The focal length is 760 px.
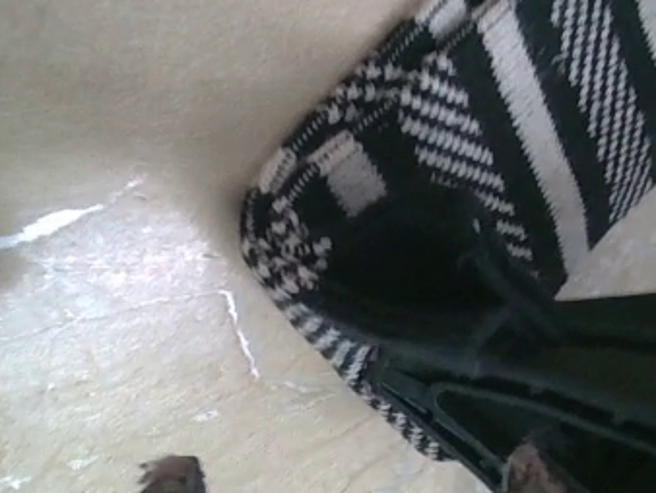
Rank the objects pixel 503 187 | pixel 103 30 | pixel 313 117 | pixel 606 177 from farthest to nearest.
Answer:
1. pixel 606 177
2. pixel 503 187
3. pixel 313 117
4. pixel 103 30

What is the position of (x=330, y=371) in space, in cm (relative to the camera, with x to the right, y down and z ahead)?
(0.1, 2.7, 16.5)

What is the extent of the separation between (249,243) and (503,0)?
67 mm

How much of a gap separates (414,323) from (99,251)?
53mm

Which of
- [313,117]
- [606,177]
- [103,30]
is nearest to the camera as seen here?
[103,30]

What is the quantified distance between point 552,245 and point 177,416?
9.6 centimetres

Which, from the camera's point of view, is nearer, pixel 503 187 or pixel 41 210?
pixel 41 210

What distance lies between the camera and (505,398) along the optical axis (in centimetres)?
14.3

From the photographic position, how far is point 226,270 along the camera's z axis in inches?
5.46

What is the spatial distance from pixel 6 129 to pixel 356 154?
0.057 metres

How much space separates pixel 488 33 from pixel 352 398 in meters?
0.085

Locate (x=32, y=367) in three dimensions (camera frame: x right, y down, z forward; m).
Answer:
(-0.048, 0.020, 0.124)

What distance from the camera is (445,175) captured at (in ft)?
0.488

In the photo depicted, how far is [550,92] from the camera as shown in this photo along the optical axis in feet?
0.522

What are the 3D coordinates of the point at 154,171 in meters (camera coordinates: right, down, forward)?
(-0.028, -0.012, 0.123)

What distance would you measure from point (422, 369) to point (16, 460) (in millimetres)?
75

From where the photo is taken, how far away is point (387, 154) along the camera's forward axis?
139mm

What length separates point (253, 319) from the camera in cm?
14.7

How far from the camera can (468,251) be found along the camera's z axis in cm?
12.5

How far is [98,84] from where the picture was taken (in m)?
0.112

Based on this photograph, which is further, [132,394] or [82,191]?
[132,394]

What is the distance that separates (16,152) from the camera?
0.109m

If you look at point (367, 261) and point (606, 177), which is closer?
point (367, 261)
